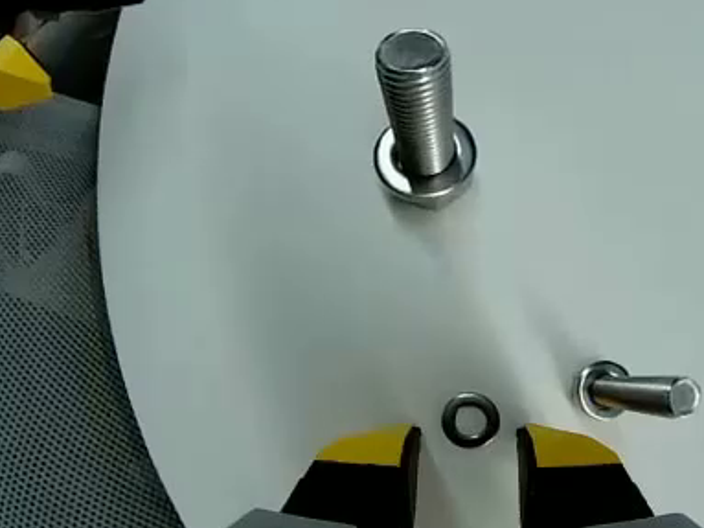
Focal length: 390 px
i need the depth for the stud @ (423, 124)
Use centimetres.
approx. 10.5 centimetres
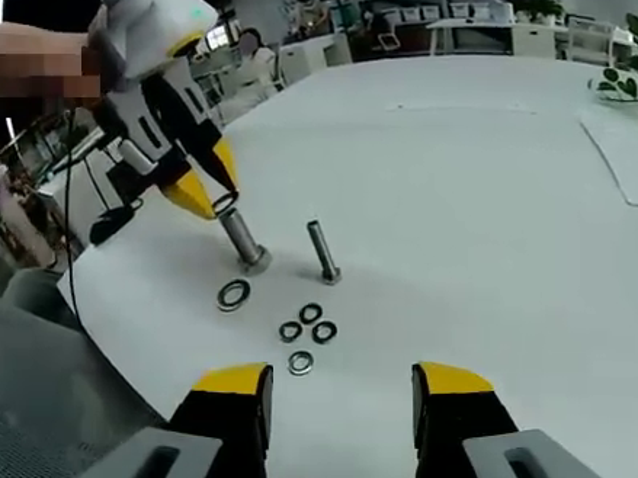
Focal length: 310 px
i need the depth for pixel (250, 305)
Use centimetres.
approx. 26.3 centimetres
